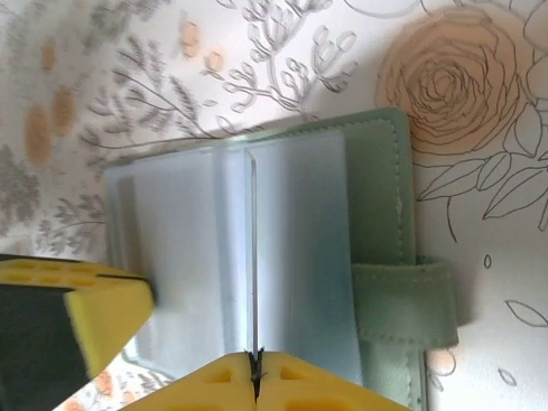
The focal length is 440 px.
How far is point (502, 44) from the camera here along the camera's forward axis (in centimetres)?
10.8

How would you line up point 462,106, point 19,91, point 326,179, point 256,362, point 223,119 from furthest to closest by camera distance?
point 19,91 > point 223,119 > point 326,179 > point 462,106 > point 256,362

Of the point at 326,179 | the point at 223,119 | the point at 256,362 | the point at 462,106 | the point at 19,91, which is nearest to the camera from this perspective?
the point at 256,362

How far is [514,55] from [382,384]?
0.309 ft

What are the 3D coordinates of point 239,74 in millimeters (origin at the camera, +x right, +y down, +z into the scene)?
(-13, -49, 163)

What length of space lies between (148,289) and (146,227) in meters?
0.028

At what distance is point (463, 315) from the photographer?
119mm

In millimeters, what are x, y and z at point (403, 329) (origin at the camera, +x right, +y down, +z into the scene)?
(35, 33, 119)

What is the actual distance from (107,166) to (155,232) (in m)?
0.060

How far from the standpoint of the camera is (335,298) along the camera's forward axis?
0.440 ft

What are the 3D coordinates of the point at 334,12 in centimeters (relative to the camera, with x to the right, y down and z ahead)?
(1.9, -5.9, 13.6)

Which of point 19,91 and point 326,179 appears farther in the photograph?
point 19,91

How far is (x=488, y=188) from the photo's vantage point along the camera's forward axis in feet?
0.370

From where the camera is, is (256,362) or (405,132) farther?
(405,132)

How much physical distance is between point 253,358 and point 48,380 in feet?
0.353

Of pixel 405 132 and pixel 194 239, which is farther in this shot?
pixel 194 239

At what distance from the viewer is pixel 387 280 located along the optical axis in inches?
4.79

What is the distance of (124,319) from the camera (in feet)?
0.570

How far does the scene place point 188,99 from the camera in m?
0.182

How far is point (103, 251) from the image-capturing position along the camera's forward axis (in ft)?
0.775

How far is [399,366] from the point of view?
12.5 cm

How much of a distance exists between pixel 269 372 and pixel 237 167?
91 mm
